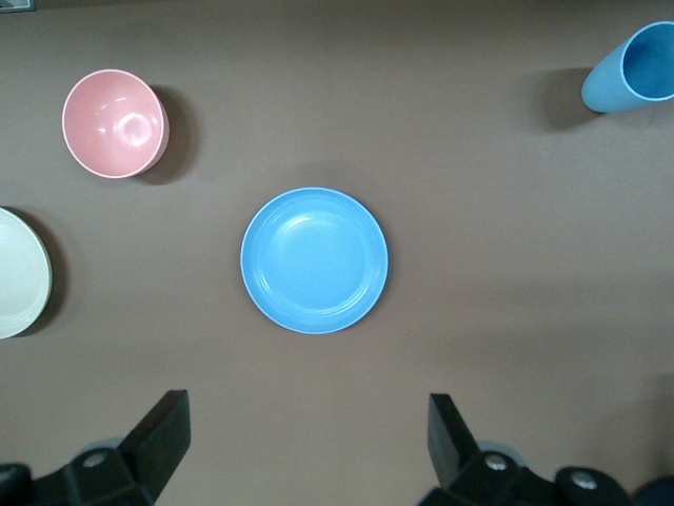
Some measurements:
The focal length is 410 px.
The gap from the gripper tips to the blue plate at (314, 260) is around 40.4 cm.
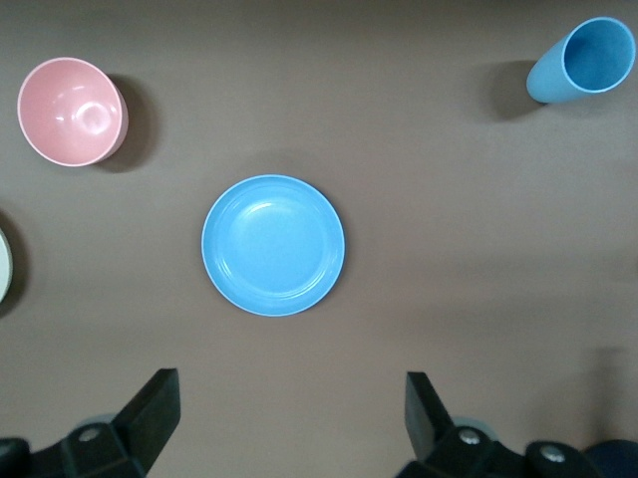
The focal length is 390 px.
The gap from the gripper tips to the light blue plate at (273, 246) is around 39.5 cm.
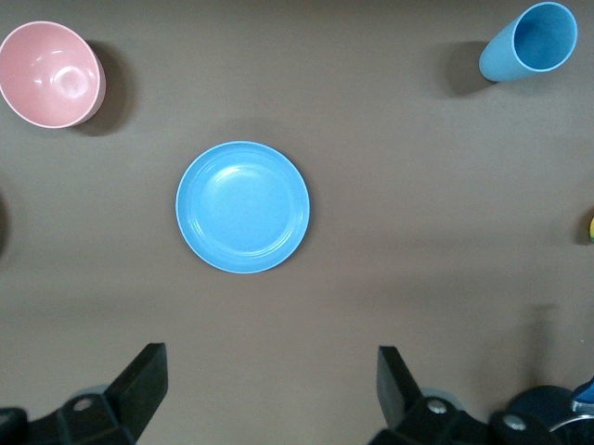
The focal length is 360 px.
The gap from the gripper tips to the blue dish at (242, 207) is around 40.4 cm.
